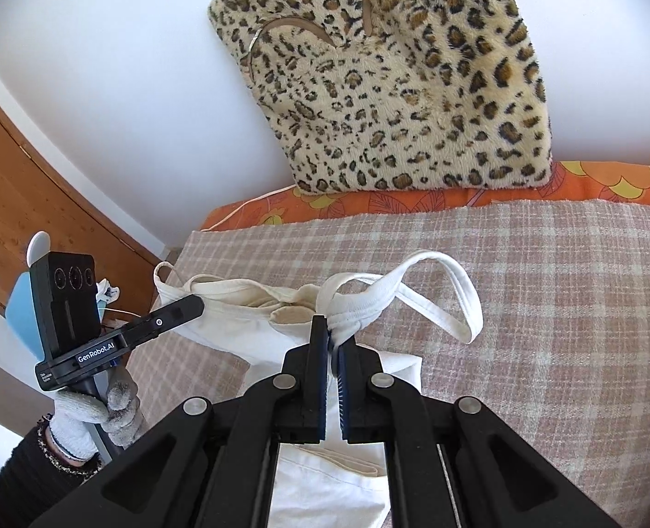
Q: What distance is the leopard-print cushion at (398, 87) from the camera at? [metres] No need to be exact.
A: ~0.25 m.
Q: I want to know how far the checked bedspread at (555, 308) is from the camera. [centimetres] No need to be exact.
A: ~17 cm.
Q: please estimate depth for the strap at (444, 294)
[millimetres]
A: ~231 mm.
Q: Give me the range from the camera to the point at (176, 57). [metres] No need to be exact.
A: ~0.37 m.
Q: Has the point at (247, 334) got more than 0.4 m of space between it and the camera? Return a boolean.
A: False
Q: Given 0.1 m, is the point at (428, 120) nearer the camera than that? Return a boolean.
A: False
